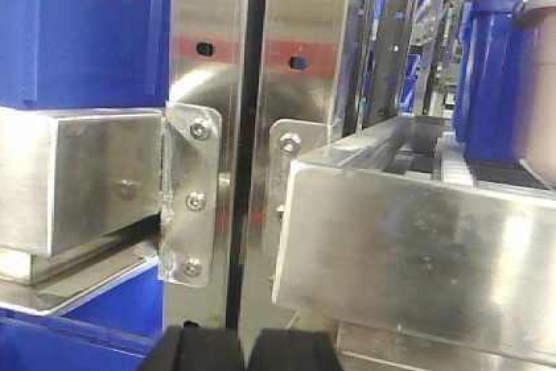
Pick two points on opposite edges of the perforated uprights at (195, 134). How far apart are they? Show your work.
Real size: about 4.7 cm
Endpoints: (163, 133), (237, 137)
Apparent size = sqrt((237 - 163)^2 + (137 - 133)^2) = 74 px
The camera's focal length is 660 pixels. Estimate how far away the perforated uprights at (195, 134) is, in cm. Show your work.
Distance from the camera = focal length * real size / apparent size = 660 * 4.7 / 74 = 41.9 cm
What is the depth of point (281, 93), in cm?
38.4
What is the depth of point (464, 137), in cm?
70.3
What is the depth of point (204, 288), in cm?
44.0
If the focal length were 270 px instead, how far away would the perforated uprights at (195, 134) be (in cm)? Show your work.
Distance from the camera = focal length * real size / apparent size = 270 * 4.7 / 74 = 17.1 cm
